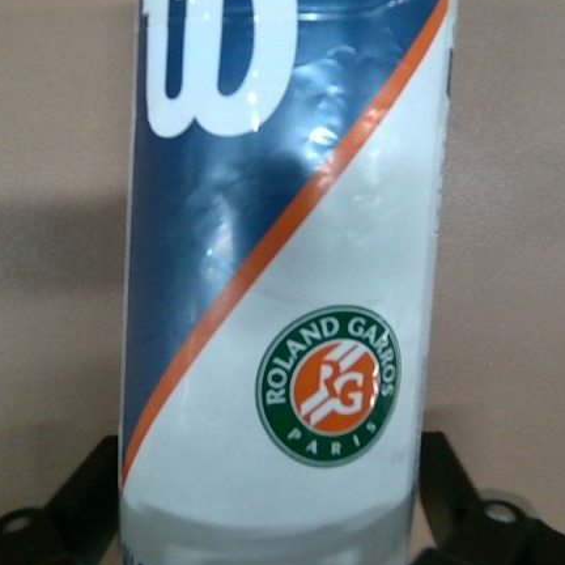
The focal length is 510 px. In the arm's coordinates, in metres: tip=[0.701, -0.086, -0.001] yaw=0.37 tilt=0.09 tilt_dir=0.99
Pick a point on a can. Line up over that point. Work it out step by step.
Can: pixel (281, 205)
Going straight down, the gripper lands at: (276, 443)
Gap right in the image ≈ 0.002 m
Gap up in the image ≈ 0.074 m
Image right, in the arm's axes = (cos(yaw), sin(yaw)) = (cos(0.37), sin(0.37)) = (0.932, 0.362)
Image up, in the arm's axes = (-sin(yaw), cos(yaw)) = (-0.362, 0.932)
Move = gap right × image right + gap up × image up = 0.002 × (0.932, 0.362) + 0.074 × (-0.362, 0.932) = (-0.025, 0.070) m
New position = tip + move = (0.701, -0.086) + (-0.025, 0.070) = (0.676, -0.016) m
Length of the move = √((-0.025)² + 0.070²) = 0.074 m
Lined up before the move (within 0.02 m)? 0.074 ≥ 0.02, so no
